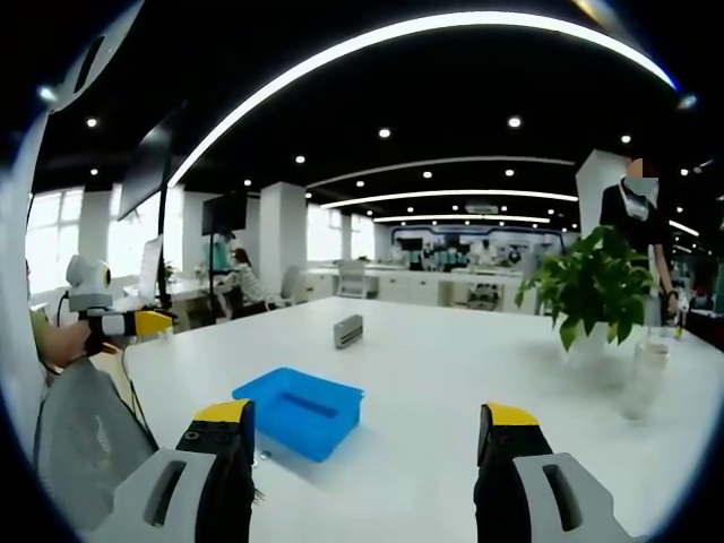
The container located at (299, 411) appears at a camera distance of 13.4 in.
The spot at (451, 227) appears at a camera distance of 196.9 in.
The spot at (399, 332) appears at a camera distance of 30.5 in.
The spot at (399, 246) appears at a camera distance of 206.5 in.
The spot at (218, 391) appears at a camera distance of 14.4 in.
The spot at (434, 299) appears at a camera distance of 106.9 in.
